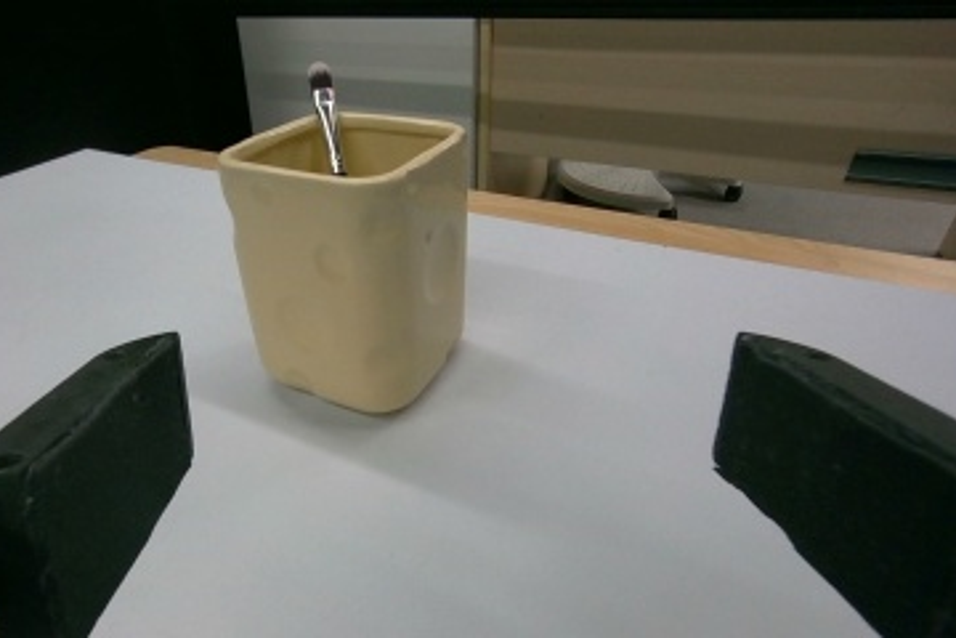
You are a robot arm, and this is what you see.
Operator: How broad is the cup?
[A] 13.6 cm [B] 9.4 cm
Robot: B
